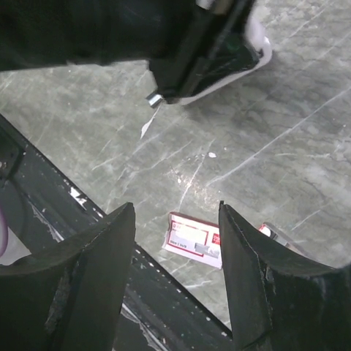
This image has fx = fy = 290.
**Question:** So is the box at pixel (194, 239) left of the fingers, or right of them? Reply in plain English.
**Answer:** It's right for the box at pixel (194, 239).

**Question:** What distance is the box at pixel (194, 239) from the camera at? Reply in plain English.
**Answer:** Its depth is about 29.1 cm.

